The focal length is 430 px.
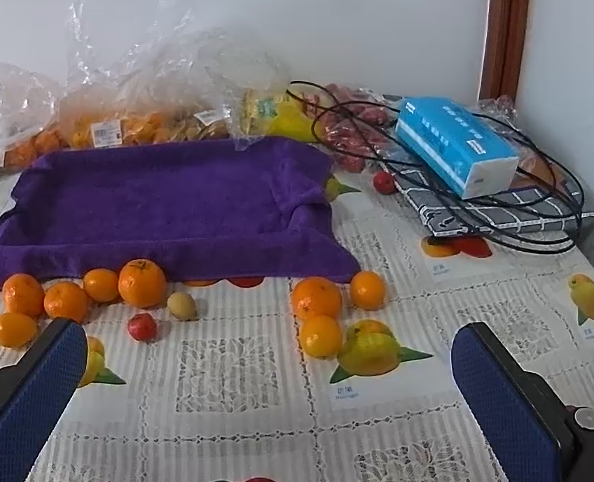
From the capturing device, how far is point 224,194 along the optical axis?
0.501 meters

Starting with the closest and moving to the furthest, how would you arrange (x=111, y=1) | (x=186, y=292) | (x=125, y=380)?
1. (x=125, y=380)
2. (x=186, y=292)
3. (x=111, y=1)

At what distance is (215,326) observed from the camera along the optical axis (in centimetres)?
35.9

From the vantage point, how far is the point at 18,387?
0.245 feet

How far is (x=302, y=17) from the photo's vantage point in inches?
24.22

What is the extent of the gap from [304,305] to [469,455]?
0.177 m

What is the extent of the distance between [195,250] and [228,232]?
0.067 m

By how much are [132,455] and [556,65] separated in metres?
0.716

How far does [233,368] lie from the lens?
1.072 ft

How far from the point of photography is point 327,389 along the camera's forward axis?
0.310 metres

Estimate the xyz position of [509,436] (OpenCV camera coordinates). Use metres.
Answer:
(0.047, 0.044, 0.080)

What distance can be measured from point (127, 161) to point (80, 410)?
1.140 feet

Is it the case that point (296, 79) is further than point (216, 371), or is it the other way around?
point (296, 79)

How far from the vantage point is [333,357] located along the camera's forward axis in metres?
0.336

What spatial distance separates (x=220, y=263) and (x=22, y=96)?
0.359 meters

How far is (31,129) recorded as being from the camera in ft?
1.525

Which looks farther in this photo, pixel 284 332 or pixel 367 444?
pixel 284 332

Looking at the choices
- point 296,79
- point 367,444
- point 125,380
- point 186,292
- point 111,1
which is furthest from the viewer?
point 296,79

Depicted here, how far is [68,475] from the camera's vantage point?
0.788ft

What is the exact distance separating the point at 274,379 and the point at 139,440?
11.2 cm

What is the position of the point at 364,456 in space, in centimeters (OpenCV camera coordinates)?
(4.8, 14.9, 26.8)

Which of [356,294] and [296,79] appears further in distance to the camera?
[296,79]

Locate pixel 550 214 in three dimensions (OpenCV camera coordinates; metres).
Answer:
(0.309, -0.025, 0.461)
